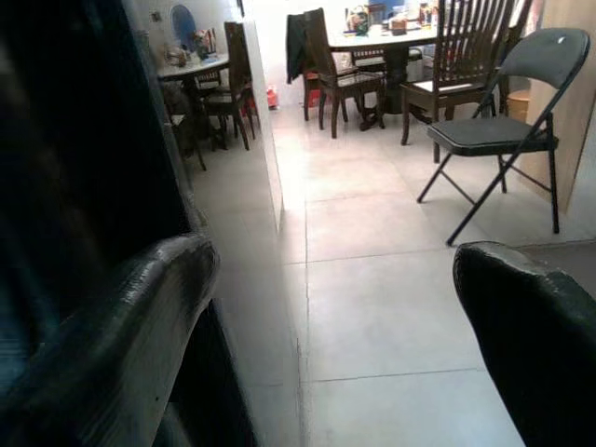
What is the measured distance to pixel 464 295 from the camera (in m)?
0.097

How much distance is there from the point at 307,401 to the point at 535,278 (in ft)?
3.157

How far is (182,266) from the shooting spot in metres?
0.083

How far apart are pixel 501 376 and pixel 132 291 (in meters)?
0.079

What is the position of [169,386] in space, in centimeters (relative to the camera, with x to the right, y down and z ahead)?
(-2.6, 3.3, 7.7)

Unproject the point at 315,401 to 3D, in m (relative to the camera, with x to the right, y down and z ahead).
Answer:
(0.048, 0.443, 0.930)

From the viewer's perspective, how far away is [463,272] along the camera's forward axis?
98 millimetres

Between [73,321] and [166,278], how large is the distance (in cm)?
1.8

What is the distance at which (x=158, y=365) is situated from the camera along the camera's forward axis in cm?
7.0

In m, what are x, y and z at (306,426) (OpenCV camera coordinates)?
(0.026, 0.483, 0.894)

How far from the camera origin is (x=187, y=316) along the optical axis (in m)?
0.086

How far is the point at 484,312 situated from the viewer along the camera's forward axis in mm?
88

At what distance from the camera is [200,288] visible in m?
0.095

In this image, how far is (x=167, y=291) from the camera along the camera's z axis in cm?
7.4

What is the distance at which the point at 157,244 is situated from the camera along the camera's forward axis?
0.084 metres

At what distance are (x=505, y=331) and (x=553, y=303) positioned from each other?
0.016 m

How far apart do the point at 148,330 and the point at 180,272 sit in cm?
1.7
